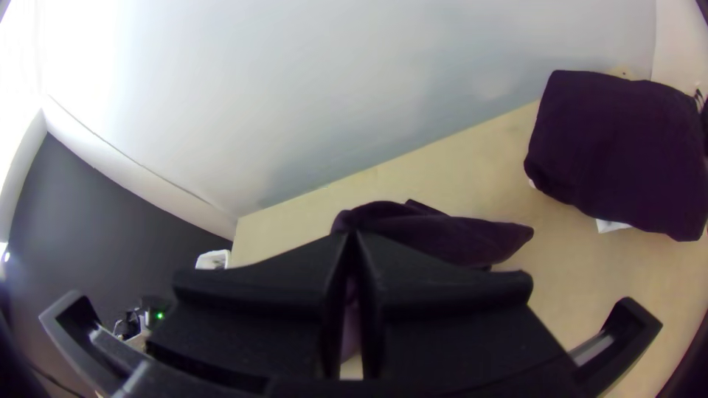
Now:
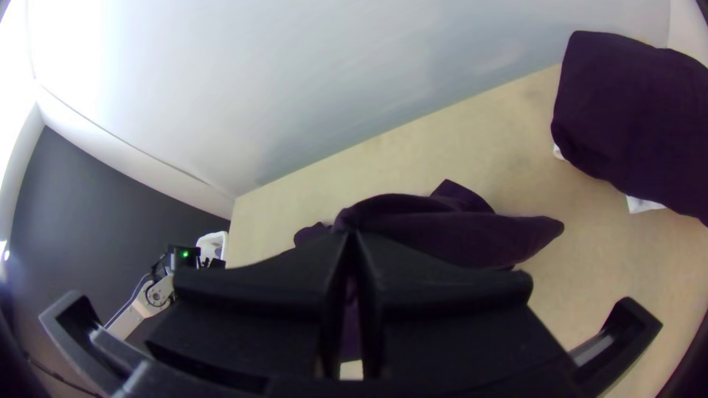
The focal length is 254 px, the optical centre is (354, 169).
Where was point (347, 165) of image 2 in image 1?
[347, 192]
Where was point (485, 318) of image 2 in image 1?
on the gripper
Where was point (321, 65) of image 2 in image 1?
[324, 99]
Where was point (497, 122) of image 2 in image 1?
[481, 156]
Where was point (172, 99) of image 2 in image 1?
[181, 122]
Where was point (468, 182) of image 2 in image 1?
[455, 209]
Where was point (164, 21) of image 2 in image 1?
[177, 49]
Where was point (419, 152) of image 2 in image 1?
[411, 182]
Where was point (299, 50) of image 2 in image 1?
[305, 85]
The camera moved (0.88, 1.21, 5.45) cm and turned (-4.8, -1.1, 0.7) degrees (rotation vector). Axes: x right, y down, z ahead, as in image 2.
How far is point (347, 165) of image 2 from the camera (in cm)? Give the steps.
In image 1: (347, 192)
Lens distortion: small
Without the rotation = (347, 192) rotated by (4.8, 1.1, -0.7) degrees = (352, 171)
Parallax in y = 171 - 165 = 6 px, too small to triangulate
Depth by eye ~ 51.6 cm
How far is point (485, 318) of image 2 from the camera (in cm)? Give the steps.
In image 1: it moves with the camera, so can't triangulate
Depth by eye ~ 3.6 cm
